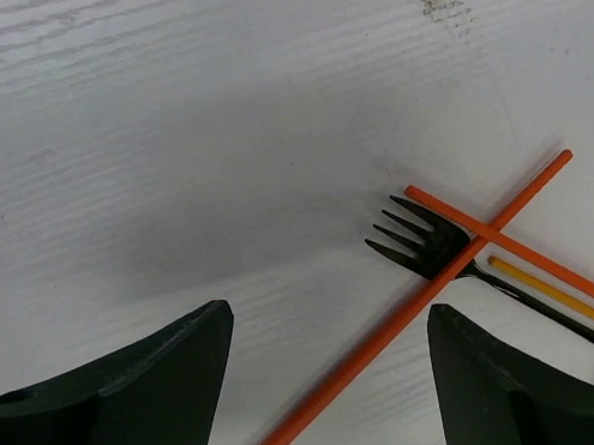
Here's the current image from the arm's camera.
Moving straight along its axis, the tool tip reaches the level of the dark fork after 3.9 cm.
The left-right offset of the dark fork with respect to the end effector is 4.1 cm to the right.
